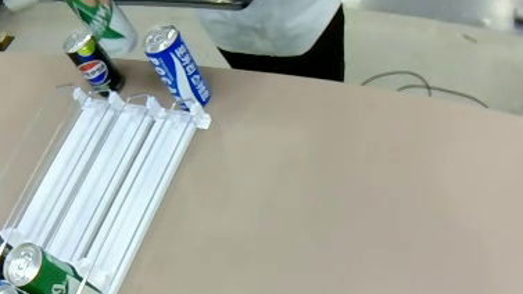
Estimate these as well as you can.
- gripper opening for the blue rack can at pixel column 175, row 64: 5 cm
